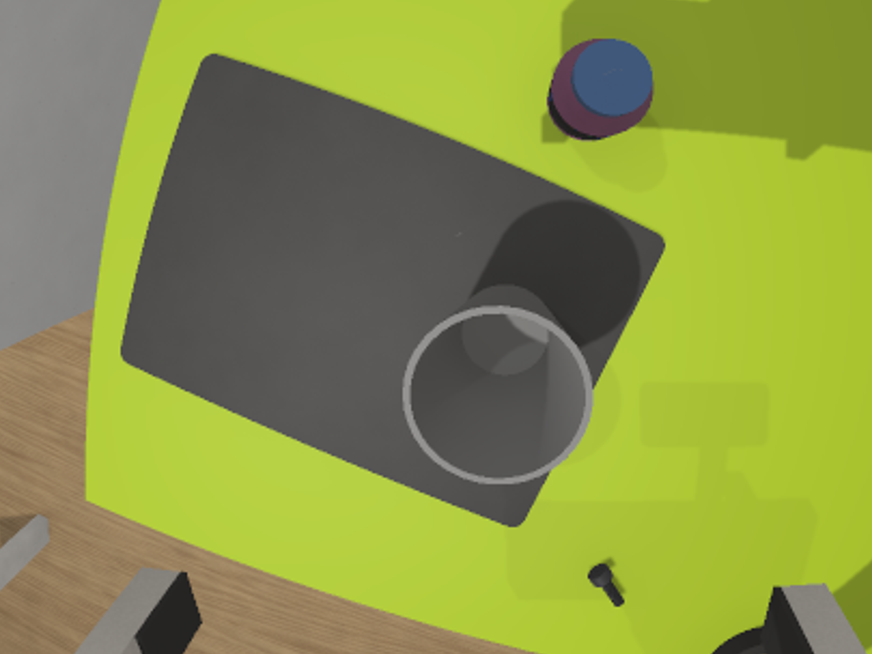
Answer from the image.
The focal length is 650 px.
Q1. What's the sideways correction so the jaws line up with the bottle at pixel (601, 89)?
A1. Maybe 3.6 cm to the right.

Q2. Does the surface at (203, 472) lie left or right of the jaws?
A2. Left for the surface at (203, 472).

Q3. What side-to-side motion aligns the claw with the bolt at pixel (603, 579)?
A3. Estimate: 5.6 cm to the right.

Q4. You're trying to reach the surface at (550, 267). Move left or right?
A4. From what I can see, right.

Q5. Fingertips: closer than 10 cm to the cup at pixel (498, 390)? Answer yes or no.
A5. No

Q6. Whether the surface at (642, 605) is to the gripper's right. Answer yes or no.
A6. Yes

